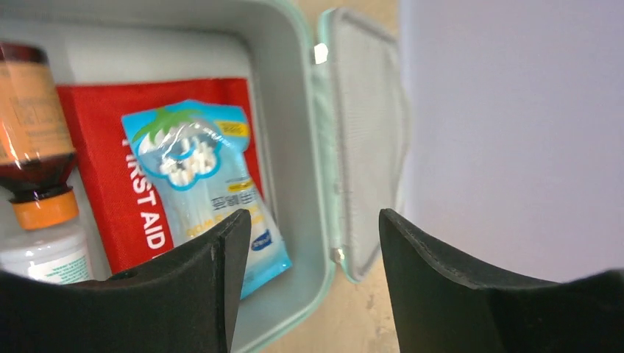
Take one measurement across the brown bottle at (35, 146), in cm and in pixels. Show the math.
Actual size ~ 9.8 cm
Opposite edges: (32, 47), (39, 226)
Size in pixels = sqrt((39 - 32)**2 + (226 - 47)**2) = 179 px
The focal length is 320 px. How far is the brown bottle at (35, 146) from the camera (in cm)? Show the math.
Depth = focal length * actual size / size in pixels = 320 * 9.8 / 179 = 17.5 cm
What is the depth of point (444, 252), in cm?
9.2
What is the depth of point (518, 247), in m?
0.40
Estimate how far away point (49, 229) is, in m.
0.18
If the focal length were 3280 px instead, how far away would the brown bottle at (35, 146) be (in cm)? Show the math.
Depth = focal length * actual size / size in pixels = 3280 * 9.8 / 179 = 179.6 cm
